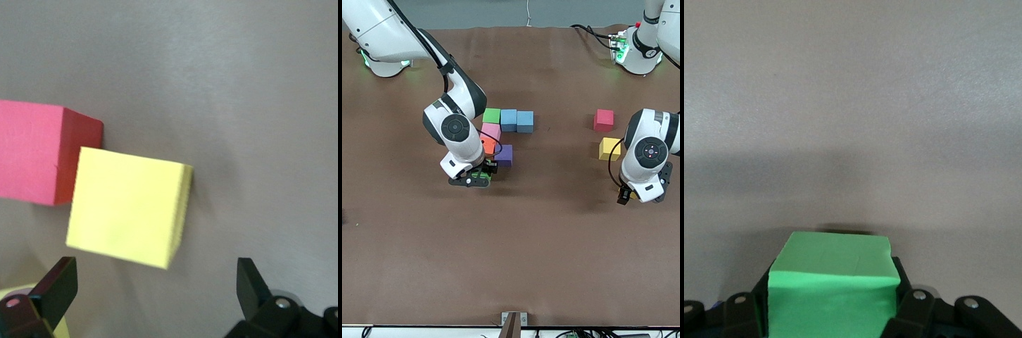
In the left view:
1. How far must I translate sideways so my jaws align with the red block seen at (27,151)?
8.0 cm left
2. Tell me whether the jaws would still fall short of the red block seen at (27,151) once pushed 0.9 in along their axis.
no
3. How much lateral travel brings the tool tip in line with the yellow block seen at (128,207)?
1.6 cm left
